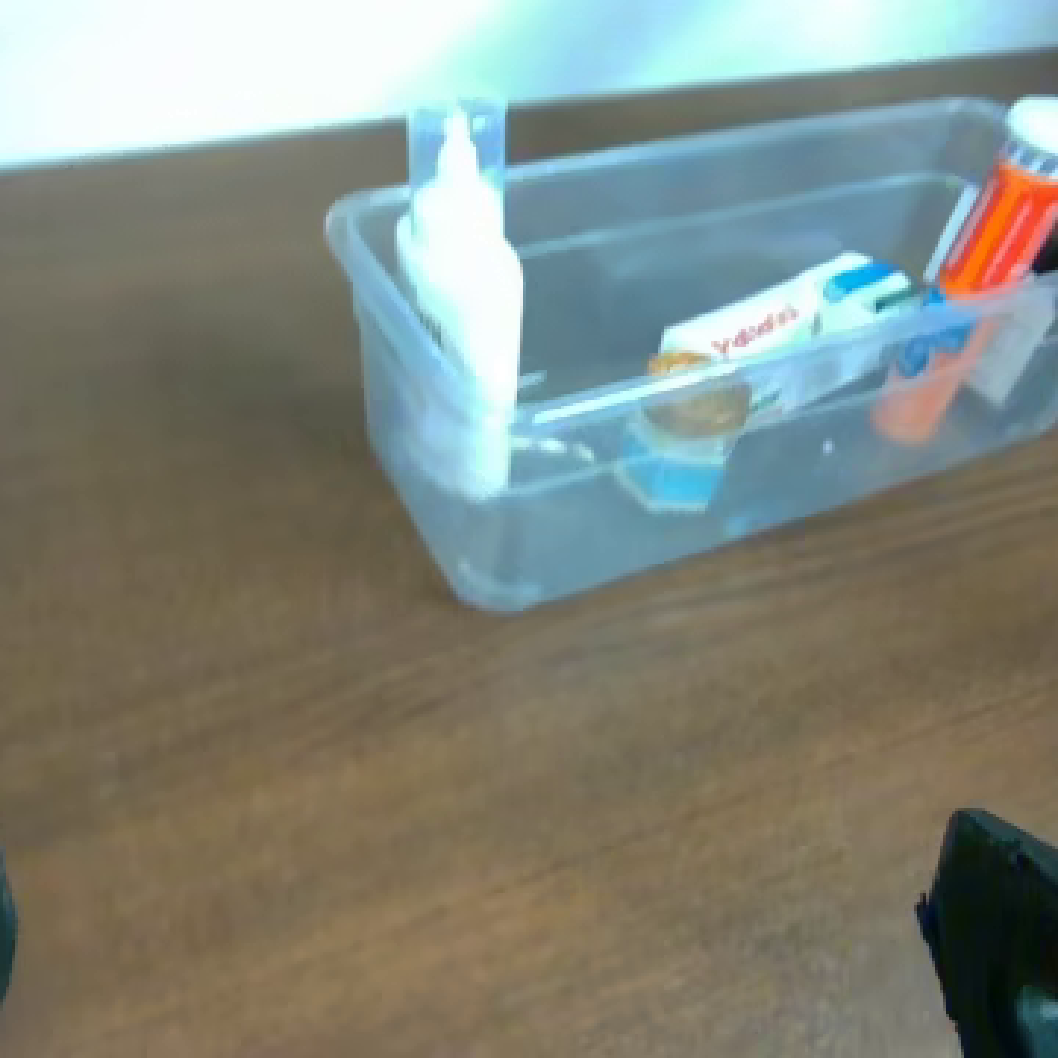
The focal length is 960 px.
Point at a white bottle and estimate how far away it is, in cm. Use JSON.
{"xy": [459, 263], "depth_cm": 30.3}
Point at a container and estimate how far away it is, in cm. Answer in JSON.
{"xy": [662, 224], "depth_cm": 40.0}
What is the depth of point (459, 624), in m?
0.335
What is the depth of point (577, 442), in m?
0.279
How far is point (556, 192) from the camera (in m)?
0.365
